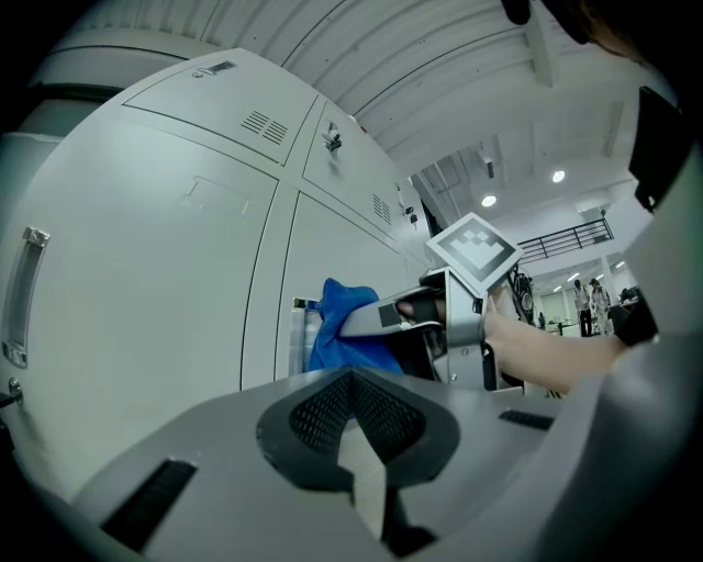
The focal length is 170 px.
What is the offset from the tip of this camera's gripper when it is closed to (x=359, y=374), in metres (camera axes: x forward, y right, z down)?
(-0.014, -0.002, 0.005)

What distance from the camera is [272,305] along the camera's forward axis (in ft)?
0.51

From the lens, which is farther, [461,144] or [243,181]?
[461,144]

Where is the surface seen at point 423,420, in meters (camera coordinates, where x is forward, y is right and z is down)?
(0.052, 0.029, 0.056)

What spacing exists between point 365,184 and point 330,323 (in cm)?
33.3

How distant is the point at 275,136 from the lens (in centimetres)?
19.5

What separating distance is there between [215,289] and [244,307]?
1.18 inches

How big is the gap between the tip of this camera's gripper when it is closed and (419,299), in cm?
7.2

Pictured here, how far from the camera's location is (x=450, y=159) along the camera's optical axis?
11.532ft

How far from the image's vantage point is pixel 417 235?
21.26 inches

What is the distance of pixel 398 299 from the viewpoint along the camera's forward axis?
144 millimetres

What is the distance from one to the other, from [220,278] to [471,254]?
0.21 meters

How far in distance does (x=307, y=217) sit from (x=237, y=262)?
110 mm

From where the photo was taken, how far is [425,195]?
176.60 inches

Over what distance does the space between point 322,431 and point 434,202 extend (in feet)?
19.57

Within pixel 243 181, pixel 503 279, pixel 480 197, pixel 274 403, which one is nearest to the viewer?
pixel 274 403

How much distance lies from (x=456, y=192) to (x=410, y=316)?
6170 millimetres

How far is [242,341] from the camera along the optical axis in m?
0.13

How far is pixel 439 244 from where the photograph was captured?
0.13m

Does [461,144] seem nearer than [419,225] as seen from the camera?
No

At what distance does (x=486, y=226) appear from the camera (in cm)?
12.3

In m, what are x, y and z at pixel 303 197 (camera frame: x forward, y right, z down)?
(0.213, -0.066, -0.119)

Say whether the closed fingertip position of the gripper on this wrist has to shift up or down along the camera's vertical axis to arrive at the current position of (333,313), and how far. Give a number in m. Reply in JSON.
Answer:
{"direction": "up", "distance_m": 0.022}

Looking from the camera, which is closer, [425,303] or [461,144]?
[425,303]

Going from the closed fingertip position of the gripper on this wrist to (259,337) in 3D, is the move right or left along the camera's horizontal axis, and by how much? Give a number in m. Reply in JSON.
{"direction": "left", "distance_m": 0.092}

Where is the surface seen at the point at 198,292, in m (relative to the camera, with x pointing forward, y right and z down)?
(0.108, -0.125, 0.009)

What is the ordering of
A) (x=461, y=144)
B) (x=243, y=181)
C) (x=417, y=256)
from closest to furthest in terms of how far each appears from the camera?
1. (x=243, y=181)
2. (x=417, y=256)
3. (x=461, y=144)
